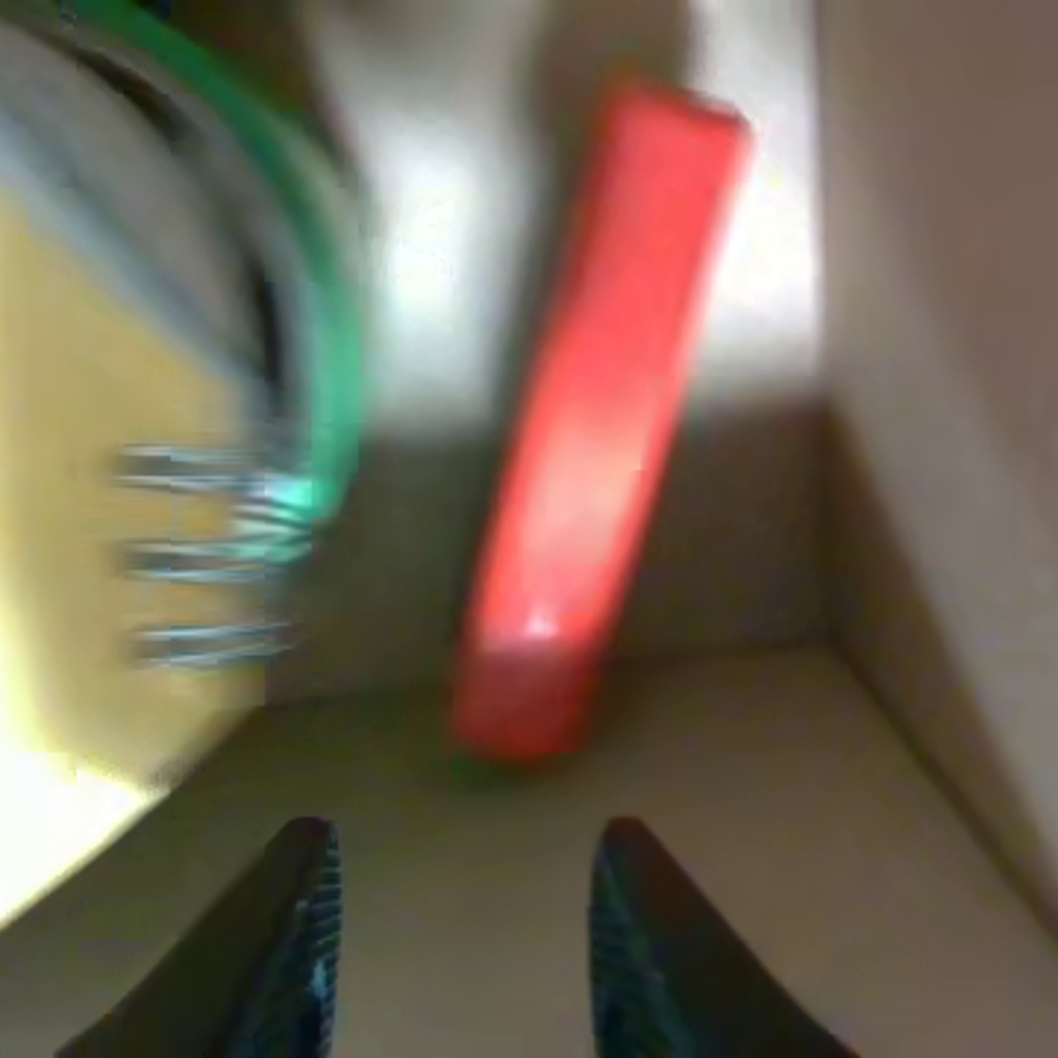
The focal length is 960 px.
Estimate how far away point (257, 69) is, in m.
0.162
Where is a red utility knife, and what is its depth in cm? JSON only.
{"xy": [671, 142], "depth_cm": 13.2}
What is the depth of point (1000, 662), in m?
0.124
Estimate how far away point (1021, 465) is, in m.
0.113
